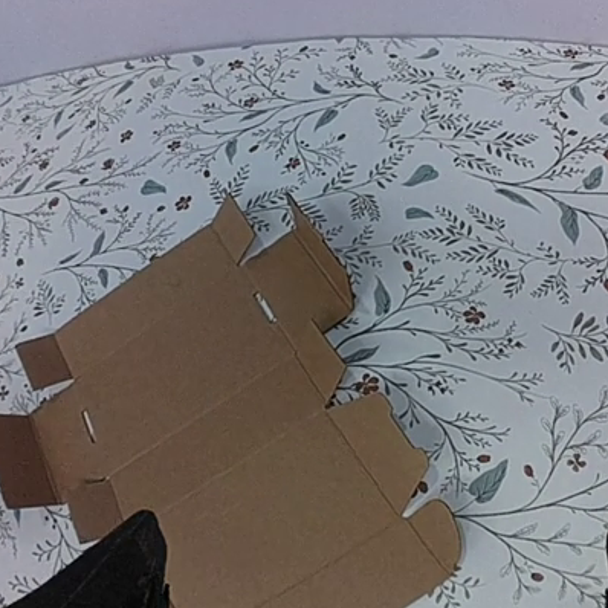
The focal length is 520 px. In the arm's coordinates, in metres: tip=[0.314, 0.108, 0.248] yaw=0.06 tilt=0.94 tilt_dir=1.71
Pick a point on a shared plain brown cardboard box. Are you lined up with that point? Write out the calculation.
Shared plain brown cardboard box: pixel (191, 419)
Spot straight below the gripper: (426, 539)
Gap right in the image ≈ -0.167 m
Gap up in the image ≈ 0.083 m
Image right, in the arm's axes = (cos(yaw), sin(yaw)) = (cos(0.06), sin(0.06)) = (0.998, 0.060)
Image up, in the arm's axes = (-sin(yaw), cos(yaw)) = (-0.060, 0.998)
Move = gap right · image right + gap up · image up = -0.167 · (0.998, 0.060) + 0.083 · (-0.060, 0.998) = (-0.172, 0.073) m
Target = tip + move = (0.314, 0.108) + (-0.172, 0.073) = (0.142, 0.181) m
Length of the move = √((-0.172)² + 0.073²) = 0.187 m
Lined up (within 0.02 m)? 0.187 ≥ 0.02, so no
